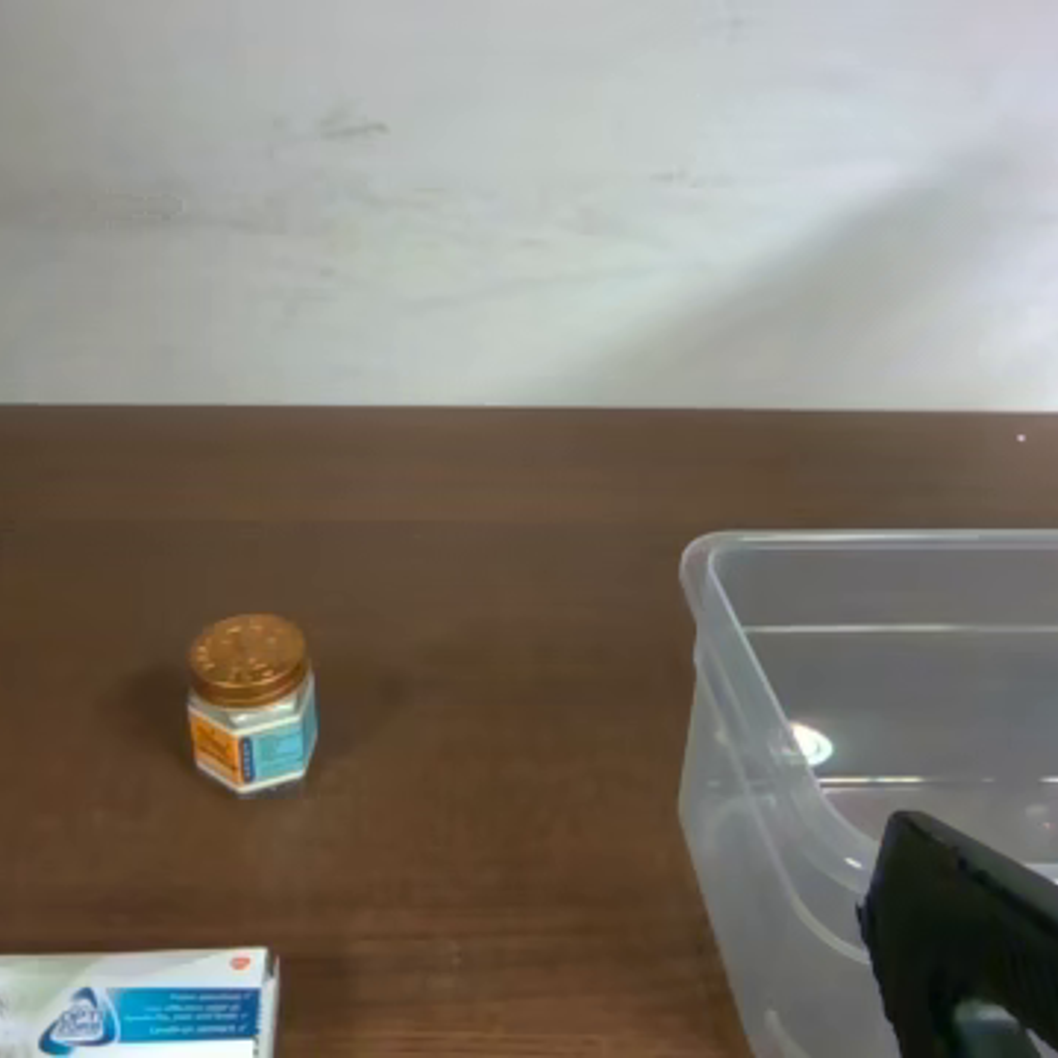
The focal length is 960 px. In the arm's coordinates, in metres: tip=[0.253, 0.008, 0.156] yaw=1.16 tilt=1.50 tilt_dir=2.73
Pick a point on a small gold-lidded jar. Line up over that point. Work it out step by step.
Small gold-lidded jar: at (248, 659)
Going straight down, the gripper lands: below the picture
Error right in the picture ≈ -0.056 m
Error up in the picture ≈ 0.193 m
Picture right, in the arm's axes = (cos(yaw), sin(yaw)) = (cos(1.16), sin(1.16)) = (0.399, 0.917)
Picture up, in the arm's axes = (-sin(yaw), cos(yaw)) = (-0.917, 0.399)
Move = error right × picture right + error up × picture up = -0.056 × (0.399, 0.917) + 0.193 × (-0.917, 0.399) = (-0.199, 0.026) m
Target = tip + move = (0.253, 0.008) + (-0.199, 0.026) = (0.054, 0.034) m
Distance to move = √((-0.199)² + 0.026²) = 0.201 m
Lined up to begin with (within 0.02 m)? 0.201 ≥ 0.02, so no
